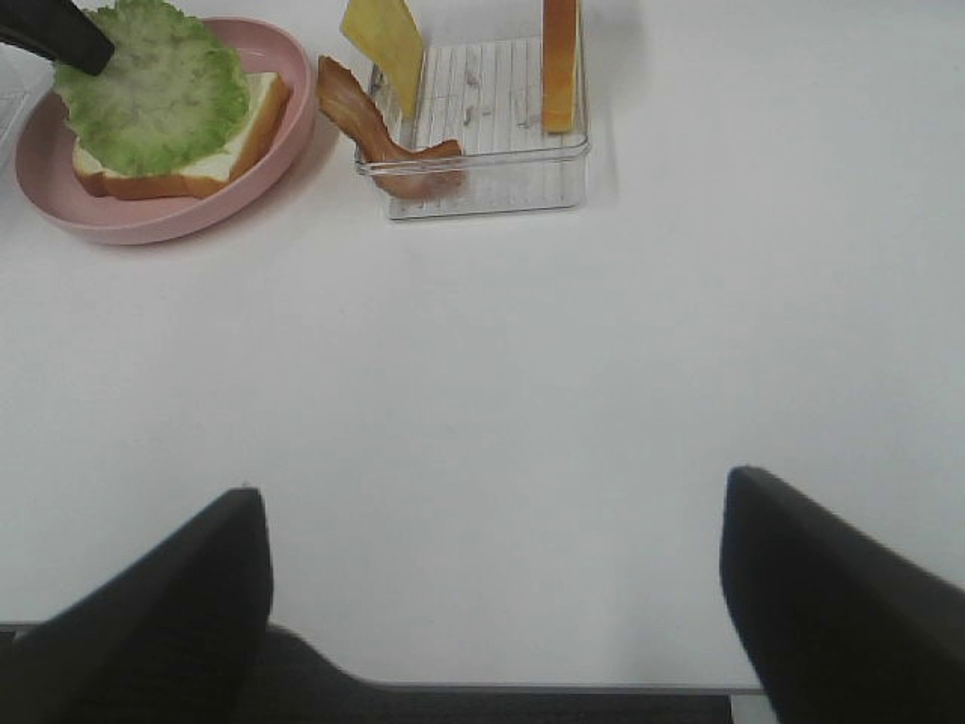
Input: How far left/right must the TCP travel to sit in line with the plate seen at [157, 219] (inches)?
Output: 7.2 inches to the left.
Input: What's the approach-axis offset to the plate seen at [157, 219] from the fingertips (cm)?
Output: Approximately 34.4 centimetres.
